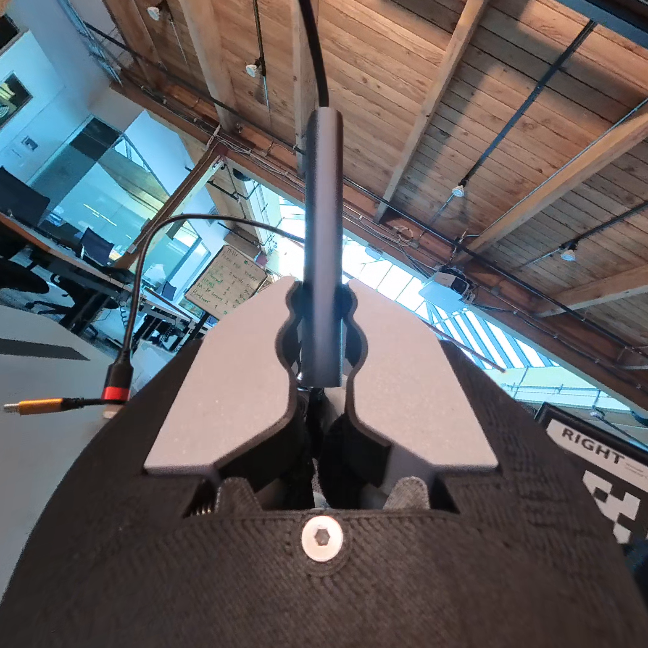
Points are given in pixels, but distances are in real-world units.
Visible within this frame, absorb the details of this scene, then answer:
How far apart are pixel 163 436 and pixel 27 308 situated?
4406 mm

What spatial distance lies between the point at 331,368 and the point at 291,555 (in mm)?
78

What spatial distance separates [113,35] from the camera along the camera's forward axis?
4.242 metres

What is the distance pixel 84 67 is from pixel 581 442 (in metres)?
6.284

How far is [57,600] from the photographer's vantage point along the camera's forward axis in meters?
0.049

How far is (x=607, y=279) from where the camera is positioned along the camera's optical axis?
352.0 centimetres

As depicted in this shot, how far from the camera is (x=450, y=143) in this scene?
3.093m

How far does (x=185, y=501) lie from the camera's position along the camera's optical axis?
0.060 meters

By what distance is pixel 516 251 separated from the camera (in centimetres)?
391.8

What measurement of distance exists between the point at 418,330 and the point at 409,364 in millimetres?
15

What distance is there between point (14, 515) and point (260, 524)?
286 mm

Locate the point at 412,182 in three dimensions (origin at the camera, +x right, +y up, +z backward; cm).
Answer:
(103.7, 167.7, -387.3)

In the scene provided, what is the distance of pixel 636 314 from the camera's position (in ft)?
12.176

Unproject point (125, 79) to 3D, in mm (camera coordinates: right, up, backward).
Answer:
(-2863, 3546, -4705)

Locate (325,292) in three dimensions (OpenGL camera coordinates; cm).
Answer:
(0.1, 1.2, -12.4)

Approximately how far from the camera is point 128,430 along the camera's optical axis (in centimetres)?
7.1

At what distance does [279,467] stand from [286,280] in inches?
2.59

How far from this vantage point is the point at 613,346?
430.5 centimetres
